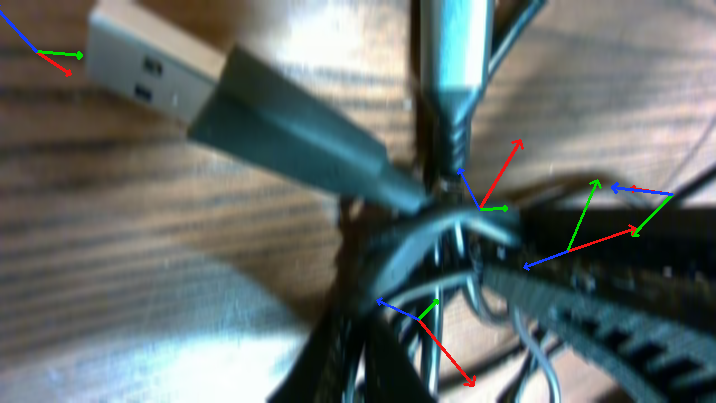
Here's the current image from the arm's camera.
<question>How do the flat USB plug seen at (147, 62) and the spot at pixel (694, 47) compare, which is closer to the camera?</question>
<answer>the flat USB plug seen at (147, 62)</answer>
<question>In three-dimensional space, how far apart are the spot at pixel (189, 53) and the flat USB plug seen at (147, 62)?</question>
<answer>0.5 cm</answer>
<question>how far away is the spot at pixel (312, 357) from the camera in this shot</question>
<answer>6.8 cm</answer>
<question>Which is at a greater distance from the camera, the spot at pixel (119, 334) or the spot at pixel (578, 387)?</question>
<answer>the spot at pixel (578, 387)</answer>
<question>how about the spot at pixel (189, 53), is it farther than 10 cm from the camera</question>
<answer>nope</answer>
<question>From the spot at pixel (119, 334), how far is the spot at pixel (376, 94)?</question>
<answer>6.6 cm</answer>
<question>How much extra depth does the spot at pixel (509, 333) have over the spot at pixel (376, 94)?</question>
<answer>9.5 cm</answer>
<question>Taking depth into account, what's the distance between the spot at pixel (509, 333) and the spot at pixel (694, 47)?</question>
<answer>12.1 cm</answer>
